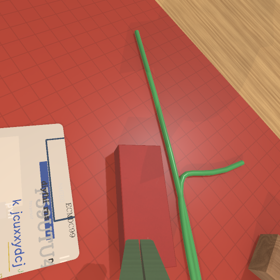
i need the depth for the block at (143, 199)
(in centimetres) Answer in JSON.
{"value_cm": 13.6}
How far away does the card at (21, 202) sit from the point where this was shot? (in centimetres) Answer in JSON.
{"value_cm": 12.7}
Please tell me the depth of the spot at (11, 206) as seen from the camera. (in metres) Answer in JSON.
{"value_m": 0.124}
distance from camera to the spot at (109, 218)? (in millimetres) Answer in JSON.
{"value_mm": 140}
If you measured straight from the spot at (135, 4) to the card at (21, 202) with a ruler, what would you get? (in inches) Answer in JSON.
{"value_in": 8.2}
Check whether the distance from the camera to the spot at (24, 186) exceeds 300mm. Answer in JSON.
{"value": false}
